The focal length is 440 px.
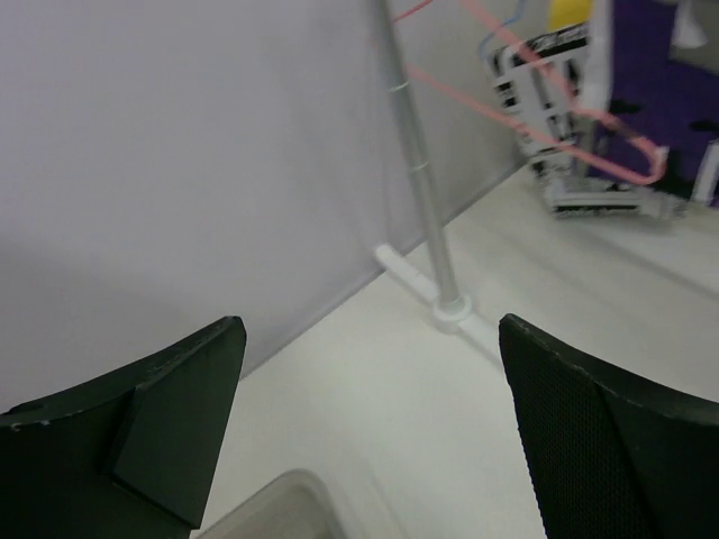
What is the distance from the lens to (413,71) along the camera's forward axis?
0.60 metres

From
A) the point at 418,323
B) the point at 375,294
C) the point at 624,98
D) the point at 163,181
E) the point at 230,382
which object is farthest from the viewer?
the point at 375,294

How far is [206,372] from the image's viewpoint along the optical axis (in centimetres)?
11.6

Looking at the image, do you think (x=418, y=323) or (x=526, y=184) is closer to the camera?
(x=418, y=323)

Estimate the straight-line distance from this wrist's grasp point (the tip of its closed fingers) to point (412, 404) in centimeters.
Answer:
43.9

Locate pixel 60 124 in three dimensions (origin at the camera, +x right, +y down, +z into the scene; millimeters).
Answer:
(-309, -148, 439)

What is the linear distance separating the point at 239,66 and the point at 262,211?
183mm

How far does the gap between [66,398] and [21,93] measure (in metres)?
0.47

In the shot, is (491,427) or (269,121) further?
(269,121)

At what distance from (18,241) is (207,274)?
210mm

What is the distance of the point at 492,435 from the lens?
49.5 centimetres

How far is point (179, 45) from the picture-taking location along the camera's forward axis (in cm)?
45.5

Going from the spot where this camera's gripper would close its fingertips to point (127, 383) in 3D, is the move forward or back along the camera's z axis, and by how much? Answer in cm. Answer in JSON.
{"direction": "back", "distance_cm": 6.0}

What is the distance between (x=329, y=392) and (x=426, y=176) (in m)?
0.34

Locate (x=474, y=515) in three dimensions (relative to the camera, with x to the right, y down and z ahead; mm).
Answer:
(113, 254, 450)

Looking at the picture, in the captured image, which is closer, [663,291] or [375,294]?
[663,291]

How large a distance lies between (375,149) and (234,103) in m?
0.21

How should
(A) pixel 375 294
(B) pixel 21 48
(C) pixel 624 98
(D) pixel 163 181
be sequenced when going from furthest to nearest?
(A) pixel 375 294
(D) pixel 163 181
(C) pixel 624 98
(B) pixel 21 48

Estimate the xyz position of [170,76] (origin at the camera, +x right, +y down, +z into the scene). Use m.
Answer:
(-0.209, -0.207, 0.466)

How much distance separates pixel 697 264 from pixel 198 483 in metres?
0.61

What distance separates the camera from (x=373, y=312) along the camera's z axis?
0.68 meters

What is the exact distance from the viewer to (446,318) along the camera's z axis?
0.59m

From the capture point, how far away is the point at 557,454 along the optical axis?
0.10 meters

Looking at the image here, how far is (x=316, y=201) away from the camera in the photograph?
2.072 feet

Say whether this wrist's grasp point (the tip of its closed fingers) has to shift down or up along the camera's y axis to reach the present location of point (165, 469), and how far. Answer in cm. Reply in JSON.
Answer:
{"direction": "down", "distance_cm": 2.5}

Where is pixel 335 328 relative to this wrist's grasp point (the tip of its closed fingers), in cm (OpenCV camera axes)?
(-4.8, 7.3, 54.3)

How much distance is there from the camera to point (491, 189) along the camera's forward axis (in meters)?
0.76
